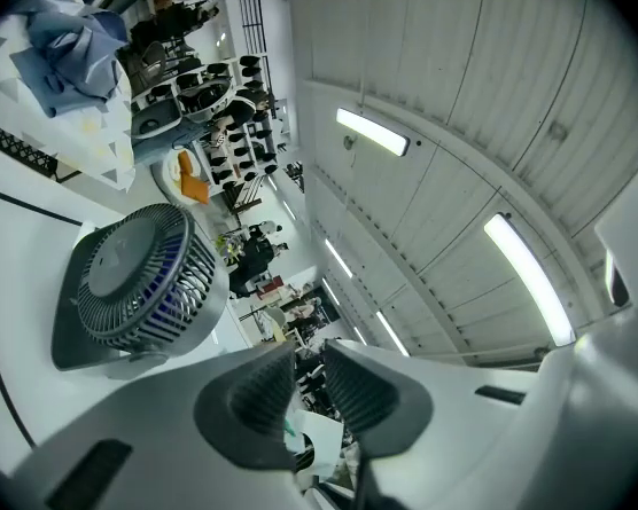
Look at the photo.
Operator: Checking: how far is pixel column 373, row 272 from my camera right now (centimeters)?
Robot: approximately 376.5 cm
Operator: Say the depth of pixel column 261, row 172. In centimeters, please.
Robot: approximately 300.7 cm
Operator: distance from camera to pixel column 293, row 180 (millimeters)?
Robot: approximately 4809 mm
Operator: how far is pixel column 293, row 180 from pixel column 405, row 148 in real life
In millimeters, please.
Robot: approximately 3895 mm
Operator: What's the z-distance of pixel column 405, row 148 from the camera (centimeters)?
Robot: approximately 144.2 cm
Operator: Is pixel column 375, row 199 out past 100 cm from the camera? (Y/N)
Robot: Y
